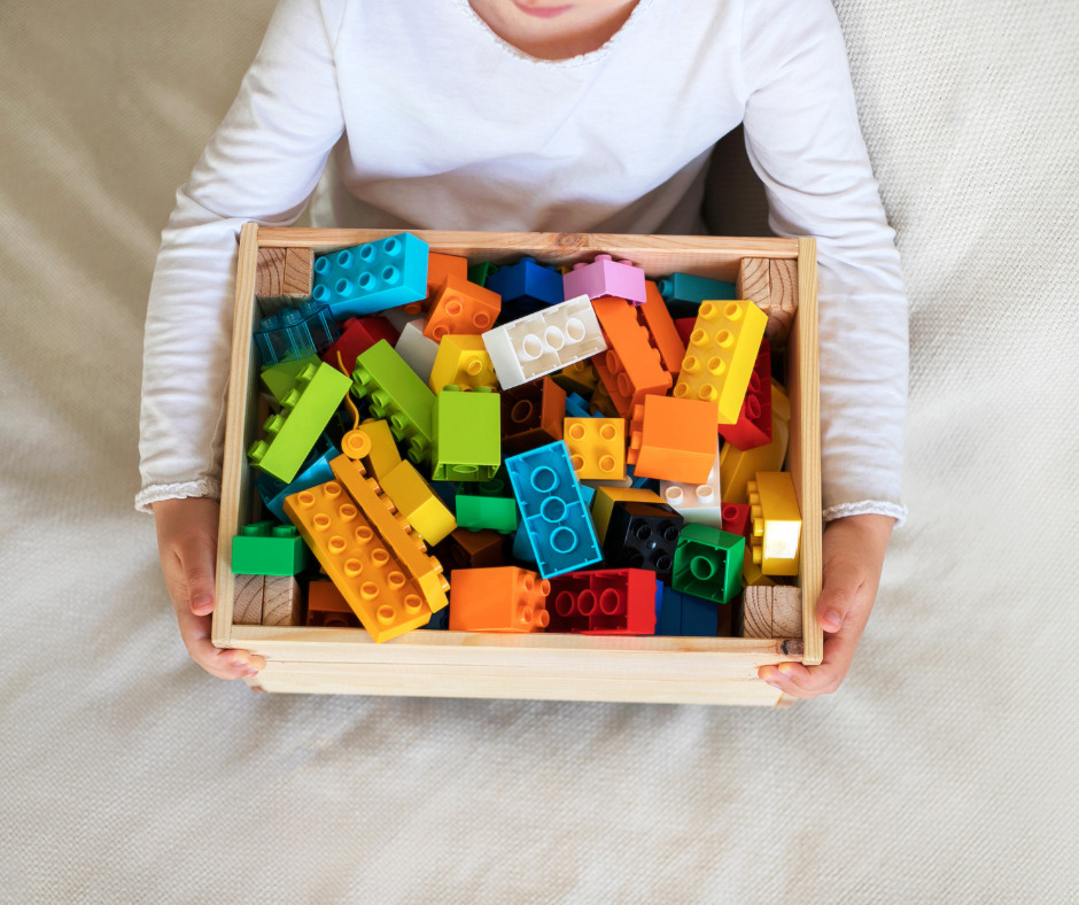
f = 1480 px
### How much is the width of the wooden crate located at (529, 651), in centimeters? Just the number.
32.1

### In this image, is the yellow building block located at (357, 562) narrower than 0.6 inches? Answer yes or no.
no

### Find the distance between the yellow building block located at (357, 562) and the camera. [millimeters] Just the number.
730

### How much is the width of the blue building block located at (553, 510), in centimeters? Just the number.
3.1

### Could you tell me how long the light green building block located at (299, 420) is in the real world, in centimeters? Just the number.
6.3

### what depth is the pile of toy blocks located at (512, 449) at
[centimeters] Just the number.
77.3

